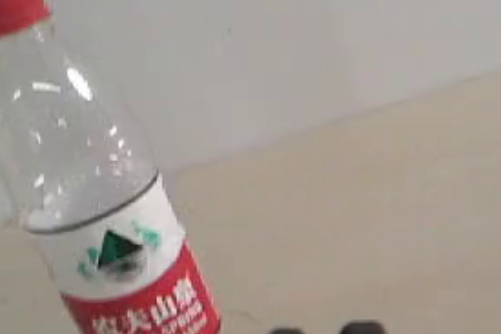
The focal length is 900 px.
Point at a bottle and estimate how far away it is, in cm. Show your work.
Location: (84, 179)
Opposite edges: (27, 230), (159, 173)
Span in pixels = √((159 - 27)² + (230 - 173)²) = 144 px
True span ≈ 6.3 cm
Depth = focal length · true span / span in pixels = 900 · 6.3 / 144 = 39.4 cm
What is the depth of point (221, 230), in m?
0.622
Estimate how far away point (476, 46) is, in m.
0.729
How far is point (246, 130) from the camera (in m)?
0.727
